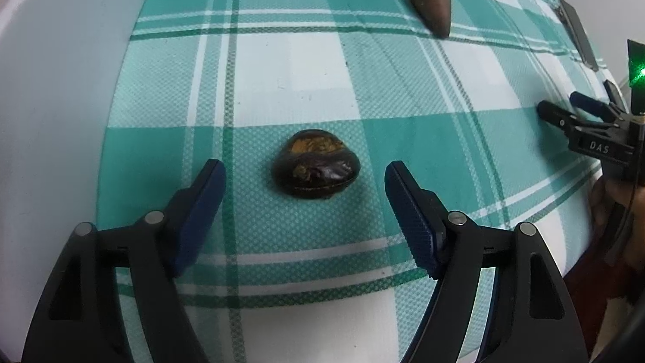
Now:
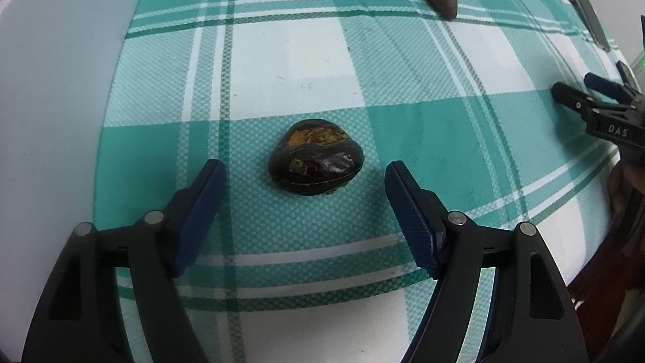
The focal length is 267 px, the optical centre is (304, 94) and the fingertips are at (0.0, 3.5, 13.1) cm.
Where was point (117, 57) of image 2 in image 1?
[122, 59]
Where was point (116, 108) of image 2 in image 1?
[121, 110]
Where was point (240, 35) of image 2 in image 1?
[244, 44]
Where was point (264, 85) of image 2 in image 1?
[266, 94]
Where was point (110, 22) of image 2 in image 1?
[117, 24]
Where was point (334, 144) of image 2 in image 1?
[334, 153]
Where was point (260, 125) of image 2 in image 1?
[262, 133]
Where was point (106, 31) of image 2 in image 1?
[112, 32]
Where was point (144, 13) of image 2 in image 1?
[149, 16]
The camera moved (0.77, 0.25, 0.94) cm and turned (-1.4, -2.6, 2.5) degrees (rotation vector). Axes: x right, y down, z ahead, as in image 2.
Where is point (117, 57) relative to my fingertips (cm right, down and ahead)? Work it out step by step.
Same point in image 1: (122, 59)
Lens distortion: too large to triangulate
Estimated depth ≈ 15.9 cm
Right of the camera ≈ -13.6 cm
Down from the camera ≈ -2.7 cm
From the fingertips = (right, down, depth) - fingertips = (-13.6, -2.7, 15.9) - (0.0, 3.5, 13.1) = (-13.6, -6.2, 2.8) cm
Between the fingers? no
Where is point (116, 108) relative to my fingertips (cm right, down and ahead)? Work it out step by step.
Same point in image 1: (121, 110)
Lens distortion: too large to triangulate
Estimated depth ≈ 14.0 cm
Right of the camera ≈ -12.0 cm
Down from the camera ≈ 0.9 cm
From the fingertips = (right, down, depth) - fingertips = (-12.0, 0.9, 14.0) - (0.0, 3.5, 13.1) = (-12.0, -2.6, 0.9) cm
Between the fingers? no
